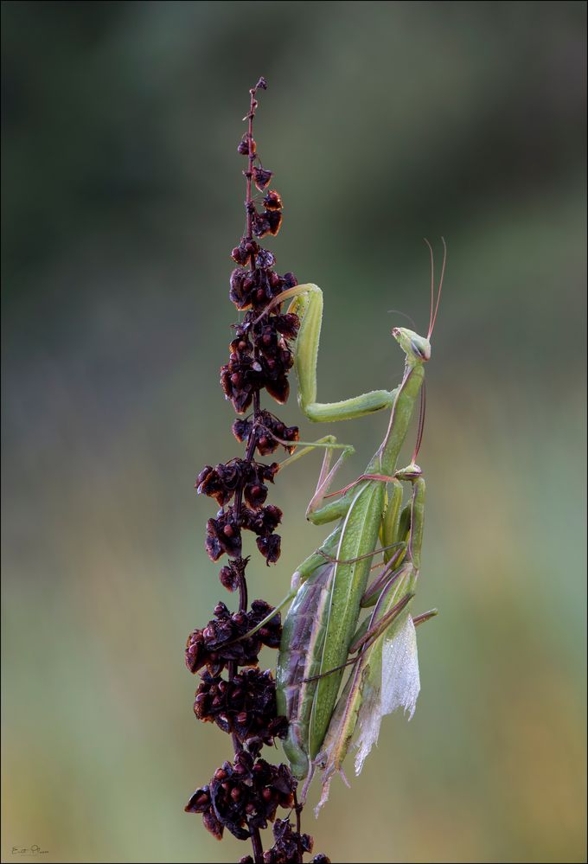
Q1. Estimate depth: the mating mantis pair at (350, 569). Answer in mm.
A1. Its depth is about 173 millimeters.

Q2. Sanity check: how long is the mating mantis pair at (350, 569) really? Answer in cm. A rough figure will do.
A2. 8 centimeters or so.

